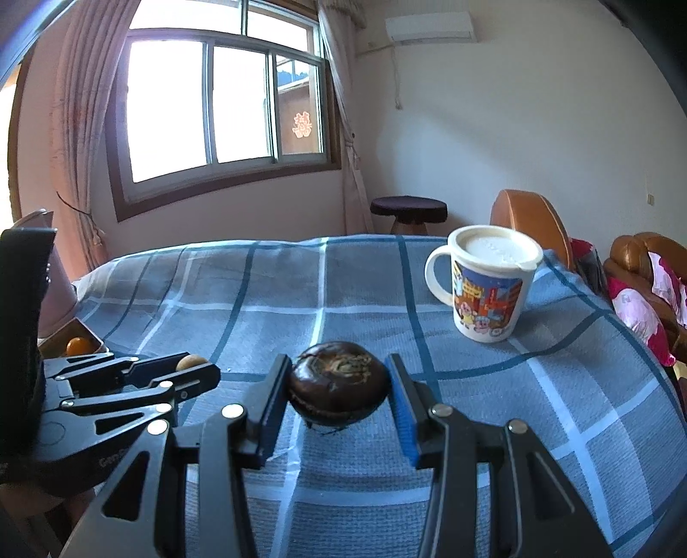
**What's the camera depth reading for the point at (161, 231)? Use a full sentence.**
The point at (161, 231) lies at roughly 107.8 cm from the camera.

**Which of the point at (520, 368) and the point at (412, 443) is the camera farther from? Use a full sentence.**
Seen from the camera, of the point at (520, 368) and the point at (412, 443) the further one is the point at (520, 368).

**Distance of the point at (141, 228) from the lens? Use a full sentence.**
The distance from the camera to the point at (141, 228) comes out to 97.4 cm.

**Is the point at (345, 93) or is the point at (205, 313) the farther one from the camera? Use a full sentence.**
Of the point at (345, 93) and the point at (205, 313), the one sitting further away is the point at (345, 93).

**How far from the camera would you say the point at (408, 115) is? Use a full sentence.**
Along the camera's viewing axis, the point at (408, 115) is 191.6 cm out.

